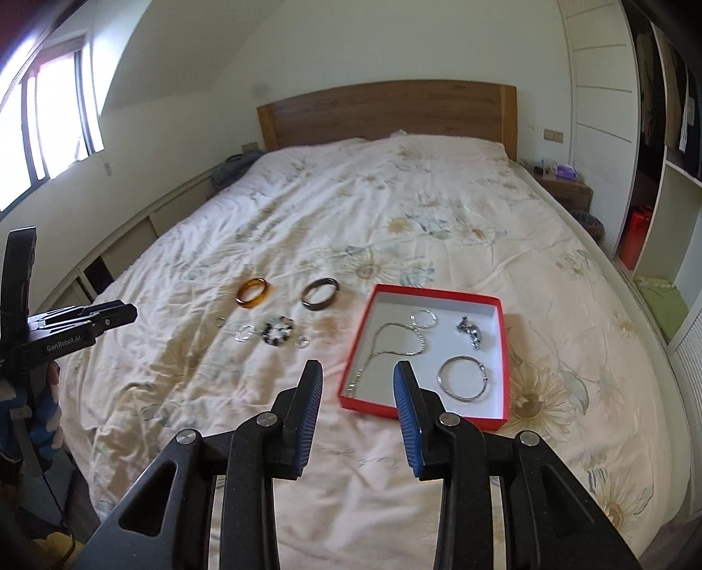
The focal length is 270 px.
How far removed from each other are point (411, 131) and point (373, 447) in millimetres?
1863

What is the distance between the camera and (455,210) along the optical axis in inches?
28.30

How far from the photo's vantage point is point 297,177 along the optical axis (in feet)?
4.041

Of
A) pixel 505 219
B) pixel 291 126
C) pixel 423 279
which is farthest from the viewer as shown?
pixel 291 126

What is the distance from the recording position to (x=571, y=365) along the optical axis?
0.971 ft

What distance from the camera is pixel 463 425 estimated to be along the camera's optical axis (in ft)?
0.247

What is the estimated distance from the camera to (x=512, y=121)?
1303 millimetres

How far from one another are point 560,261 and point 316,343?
0.529m

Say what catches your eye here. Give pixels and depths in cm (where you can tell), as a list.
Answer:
- small silver ring (302,341)
- plain silver bangle (463,377)
- open box (432,298): 42.6 cm
- tiny ring (220,322)
- amber bangle (253,293)
- silver chain necklace (397,340)

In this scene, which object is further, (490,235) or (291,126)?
(291,126)

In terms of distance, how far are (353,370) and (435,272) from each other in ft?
0.859

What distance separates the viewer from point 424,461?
67 millimetres

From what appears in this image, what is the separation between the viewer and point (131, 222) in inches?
47.92

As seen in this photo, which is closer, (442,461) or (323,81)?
(442,461)

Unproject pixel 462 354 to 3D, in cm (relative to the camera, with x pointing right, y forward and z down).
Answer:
(15.3, 36.7, 8.0)

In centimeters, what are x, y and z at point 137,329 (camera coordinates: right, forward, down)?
(-52.4, 48.7, 7.2)

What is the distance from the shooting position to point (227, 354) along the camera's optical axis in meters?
0.429

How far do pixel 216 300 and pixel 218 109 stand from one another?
217.4 centimetres
